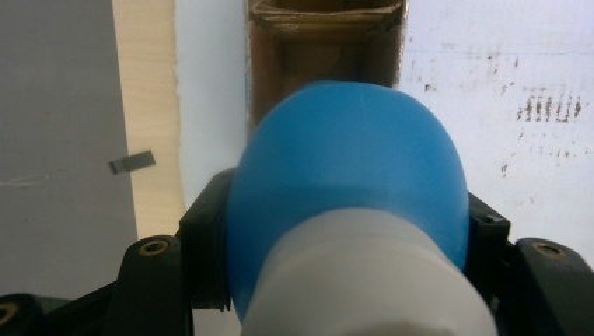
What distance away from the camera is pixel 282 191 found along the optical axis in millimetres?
72

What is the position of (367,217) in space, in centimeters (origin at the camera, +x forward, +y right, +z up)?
(6.6, 1.5, -1.1)

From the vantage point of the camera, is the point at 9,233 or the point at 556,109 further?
the point at 9,233

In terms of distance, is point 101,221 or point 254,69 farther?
point 101,221

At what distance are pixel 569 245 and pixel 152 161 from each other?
22.69 inches

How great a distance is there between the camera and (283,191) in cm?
7.2

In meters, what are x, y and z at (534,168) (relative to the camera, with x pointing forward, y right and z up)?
(0.380, 0.299, 0.000)

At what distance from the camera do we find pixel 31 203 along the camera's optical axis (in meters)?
1.17

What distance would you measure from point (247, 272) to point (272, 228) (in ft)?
0.05

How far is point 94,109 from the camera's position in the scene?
3.497 feet

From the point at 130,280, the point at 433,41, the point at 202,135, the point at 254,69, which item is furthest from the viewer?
the point at 202,135

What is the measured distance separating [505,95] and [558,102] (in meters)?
0.06

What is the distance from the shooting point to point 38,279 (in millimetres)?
1267

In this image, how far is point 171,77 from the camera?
1.273 ft

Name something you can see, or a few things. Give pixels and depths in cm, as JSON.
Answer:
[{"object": "white cap", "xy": [364, 279], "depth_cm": 5.0}]

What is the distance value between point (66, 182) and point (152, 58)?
1042 mm

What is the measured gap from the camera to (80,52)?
1.02 metres

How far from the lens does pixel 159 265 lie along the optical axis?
0.07 m
